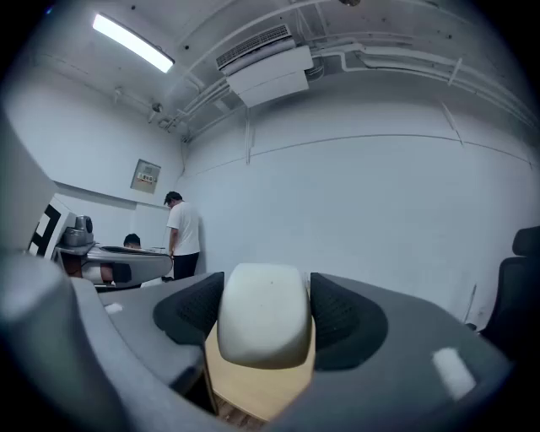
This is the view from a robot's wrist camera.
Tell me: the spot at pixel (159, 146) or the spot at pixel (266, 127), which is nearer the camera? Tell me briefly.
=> the spot at pixel (266, 127)
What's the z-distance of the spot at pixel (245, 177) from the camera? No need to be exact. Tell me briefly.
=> That's 1.6 m.
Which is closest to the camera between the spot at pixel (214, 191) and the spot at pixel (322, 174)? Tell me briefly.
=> Closer: the spot at pixel (322, 174)
